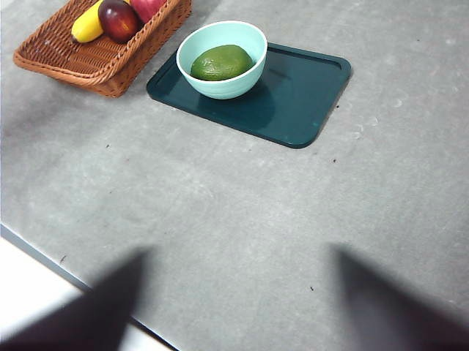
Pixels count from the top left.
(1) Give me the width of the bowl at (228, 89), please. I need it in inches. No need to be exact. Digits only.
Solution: 5
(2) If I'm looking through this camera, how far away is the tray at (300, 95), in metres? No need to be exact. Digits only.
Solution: 0.44
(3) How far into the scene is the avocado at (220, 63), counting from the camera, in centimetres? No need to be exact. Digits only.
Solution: 43
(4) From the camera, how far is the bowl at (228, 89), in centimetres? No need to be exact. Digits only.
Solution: 42
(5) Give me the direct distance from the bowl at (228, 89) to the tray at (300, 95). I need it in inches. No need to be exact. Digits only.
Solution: 4
